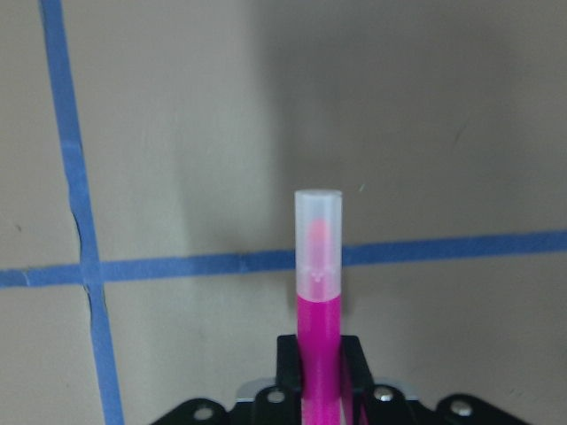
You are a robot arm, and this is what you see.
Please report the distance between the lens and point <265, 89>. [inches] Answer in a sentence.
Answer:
From the lens, point <265, 89> is about 7.1 in away.
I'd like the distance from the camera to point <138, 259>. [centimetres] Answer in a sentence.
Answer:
The depth of point <138, 259> is 19.4 cm.
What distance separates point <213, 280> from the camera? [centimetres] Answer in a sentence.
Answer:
Point <213, 280> lies at roughly 19.5 cm from the camera.
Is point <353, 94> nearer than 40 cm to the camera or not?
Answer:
Yep
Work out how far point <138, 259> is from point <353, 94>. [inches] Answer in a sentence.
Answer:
The real-world distance between point <138, 259> and point <353, 94> is approximately 4.9 in.
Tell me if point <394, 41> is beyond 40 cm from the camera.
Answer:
Nope
